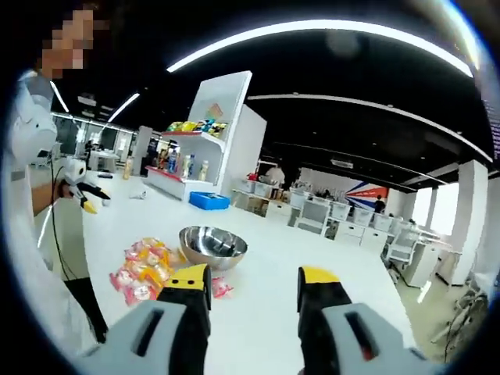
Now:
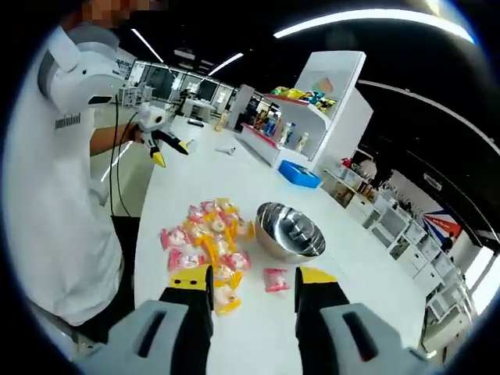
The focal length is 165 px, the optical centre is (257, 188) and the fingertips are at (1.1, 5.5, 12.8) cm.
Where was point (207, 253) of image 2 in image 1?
[152, 283]
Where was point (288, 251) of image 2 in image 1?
[217, 259]
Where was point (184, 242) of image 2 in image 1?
[131, 279]
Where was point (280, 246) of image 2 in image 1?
[210, 256]
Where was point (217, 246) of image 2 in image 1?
[158, 274]
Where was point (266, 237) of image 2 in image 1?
[194, 254]
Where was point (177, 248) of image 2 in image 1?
[128, 285]
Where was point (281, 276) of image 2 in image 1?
[221, 281]
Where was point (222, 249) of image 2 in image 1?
[163, 275]
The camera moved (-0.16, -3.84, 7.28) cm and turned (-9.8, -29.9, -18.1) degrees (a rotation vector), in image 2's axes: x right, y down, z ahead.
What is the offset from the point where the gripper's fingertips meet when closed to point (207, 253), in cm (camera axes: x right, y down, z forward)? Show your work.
Same point in image 1: (152, 283)
Lens distortion: too large to triangulate
Estimated depth ≈ 32.4 cm
Right of the camera ≈ -10.8 cm
Down from the camera ≈ 14.1 cm
Offset = (right, down, depth) − fingertips = (-10.8, 14.1, 32.4) − (1.1, 5.5, 12.8) = (-11.9, 8.6, 19.6) cm
Would the fingertips close on that exact spot? no
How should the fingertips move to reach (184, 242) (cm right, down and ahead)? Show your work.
Same point in image 1: (131, 279)
Lens distortion: too large to triangulate
Estimated depth ≈ 30.4 cm
Right of the camera ≈ -15.1 cm
Down from the camera ≈ 11.2 cm
Offset = (right, down, depth) − fingertips = (-15.1, 11.2, 30.4) − (1.1, 5.5, 12.8) = (-16.2, 5.7, 17.6) cm
Would the fingertips close on that exact spot? no
